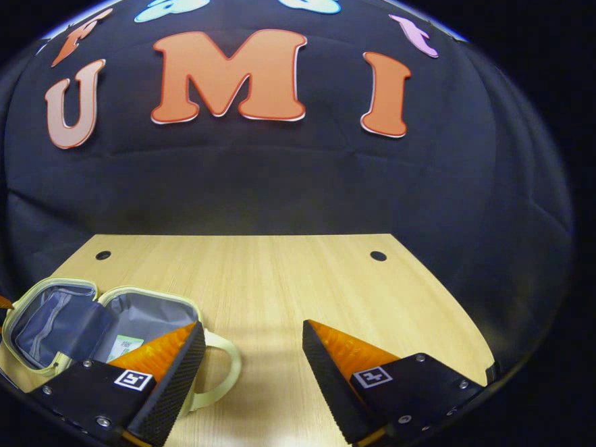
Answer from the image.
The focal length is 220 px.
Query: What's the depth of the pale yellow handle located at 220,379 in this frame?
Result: 9.1in
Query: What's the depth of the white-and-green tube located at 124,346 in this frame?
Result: 8.6in
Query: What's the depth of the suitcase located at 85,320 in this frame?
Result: 7.2in
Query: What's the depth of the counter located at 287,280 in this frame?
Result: 19.0in
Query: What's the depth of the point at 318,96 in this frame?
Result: 16.6in
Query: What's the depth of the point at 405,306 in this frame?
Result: 17.0in
